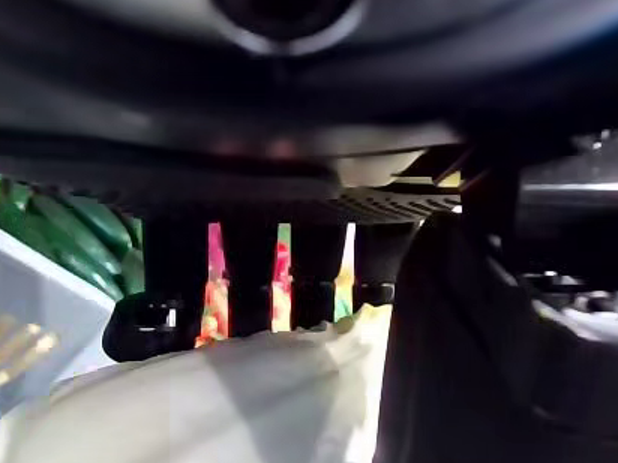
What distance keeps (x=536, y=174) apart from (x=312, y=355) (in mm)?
71

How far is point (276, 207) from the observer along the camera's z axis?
0.273 ft

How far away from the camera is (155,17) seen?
1.67 inches

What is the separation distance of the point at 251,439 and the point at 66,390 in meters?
0.044

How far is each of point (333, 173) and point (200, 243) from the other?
0.069 metres

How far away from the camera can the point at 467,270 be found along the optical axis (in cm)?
5.8

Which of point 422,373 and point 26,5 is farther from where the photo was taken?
point 422,373

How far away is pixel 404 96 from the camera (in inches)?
1.91

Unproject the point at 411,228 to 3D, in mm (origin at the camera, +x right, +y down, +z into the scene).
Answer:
(27, 0, 122)

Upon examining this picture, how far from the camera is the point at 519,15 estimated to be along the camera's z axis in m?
0.043

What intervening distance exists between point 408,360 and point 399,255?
5.9 cm

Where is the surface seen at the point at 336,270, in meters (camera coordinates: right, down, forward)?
(0.008, 0.012, 0.133)

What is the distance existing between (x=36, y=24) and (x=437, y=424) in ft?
0.210

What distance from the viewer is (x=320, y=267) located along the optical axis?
0.439 feet

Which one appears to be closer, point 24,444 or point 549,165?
point 549,165

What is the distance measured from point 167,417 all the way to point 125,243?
2.113 ft

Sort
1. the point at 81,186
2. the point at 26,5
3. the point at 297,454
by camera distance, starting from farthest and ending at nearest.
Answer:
the point at 297,454 → the point at 81,186 → the point at 26,5

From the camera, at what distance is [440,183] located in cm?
7.1

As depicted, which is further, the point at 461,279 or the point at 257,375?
the point at 257,375

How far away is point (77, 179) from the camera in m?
0.061

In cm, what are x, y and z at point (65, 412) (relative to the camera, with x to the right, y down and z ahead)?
(-5.1, 3.8, 8.7)

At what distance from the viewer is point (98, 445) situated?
0.266 ft

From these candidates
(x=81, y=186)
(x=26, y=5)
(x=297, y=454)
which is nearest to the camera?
(x=26, y=5)
